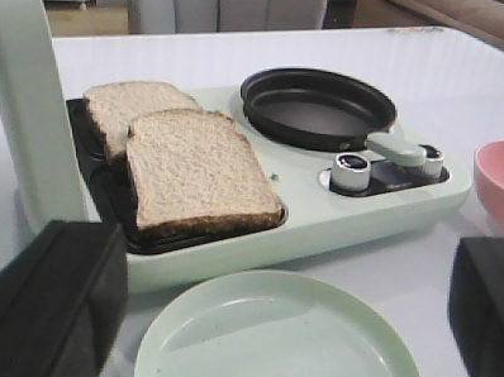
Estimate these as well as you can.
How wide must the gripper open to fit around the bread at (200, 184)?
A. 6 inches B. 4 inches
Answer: B.
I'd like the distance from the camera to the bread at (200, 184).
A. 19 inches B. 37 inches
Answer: A.
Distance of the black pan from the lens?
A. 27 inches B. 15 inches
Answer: A.
